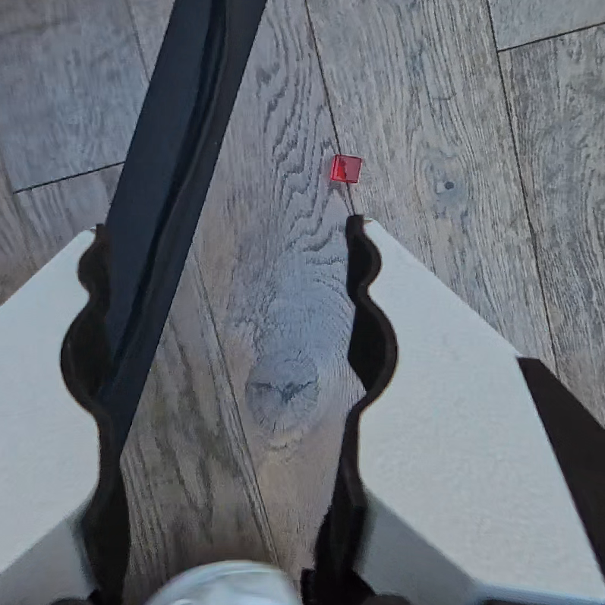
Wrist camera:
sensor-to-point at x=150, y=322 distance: 62.7 cm
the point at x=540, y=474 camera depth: 7.9 cm
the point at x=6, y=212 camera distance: 59.6 cm
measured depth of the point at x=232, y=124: 59.7 cm
